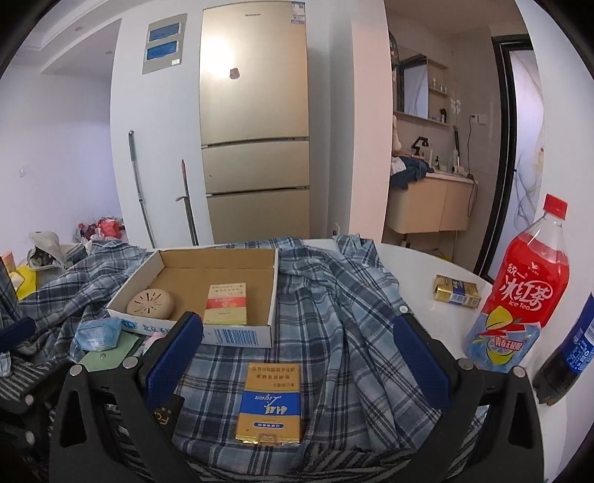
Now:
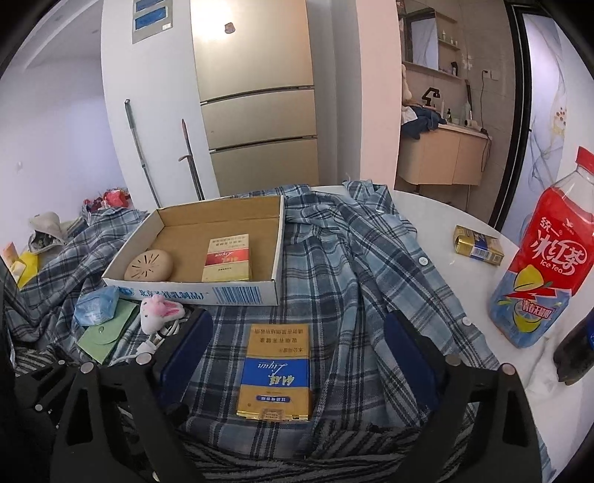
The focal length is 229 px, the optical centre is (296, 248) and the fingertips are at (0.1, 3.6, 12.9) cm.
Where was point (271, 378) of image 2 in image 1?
[266, 407]
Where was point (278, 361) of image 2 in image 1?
[272, 394]
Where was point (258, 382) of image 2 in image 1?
[255, 411]
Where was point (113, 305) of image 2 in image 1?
[116, 336]
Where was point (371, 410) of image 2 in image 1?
[354, 436]
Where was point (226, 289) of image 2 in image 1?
[226, 331]
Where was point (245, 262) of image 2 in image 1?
[243, 308]
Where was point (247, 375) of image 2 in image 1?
[245, 405]
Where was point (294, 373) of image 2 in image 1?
[287, 404]
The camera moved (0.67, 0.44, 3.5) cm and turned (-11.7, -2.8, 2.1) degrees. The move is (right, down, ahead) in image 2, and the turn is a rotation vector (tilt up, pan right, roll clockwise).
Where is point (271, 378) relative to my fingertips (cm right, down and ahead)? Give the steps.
Match in image 1: (266, 407)
Lens distortion: too large to triangulate
Depth by eye ~ 15.8 cm
Right of the camera ~ -1.9 cm
Down from the camera ~ 10.2 cm
Offset = (right, down, depth) - fingertips = (-1.9, 10.2, 15.8) - (0.1, 3.6, 12.9) = (-2.0, 6.6, 2.9) cm
Between the fingers? no
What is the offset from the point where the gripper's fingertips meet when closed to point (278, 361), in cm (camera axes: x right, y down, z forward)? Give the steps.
Match in image 1: (272, 394)
Lens distortion: too large to triangulate
Depth by eye ~ 16.8 cm
Right of the camera ~ -1.4 cm
Down from the camera ~ 9.1 cm
Offset = (right, down, depth) - fingertips = (-1.4, 9.1, 16.8) - (0.1, 3.6, 12.9) = (-1.5, 5.5, 3.9) cm
Between the fingers? no
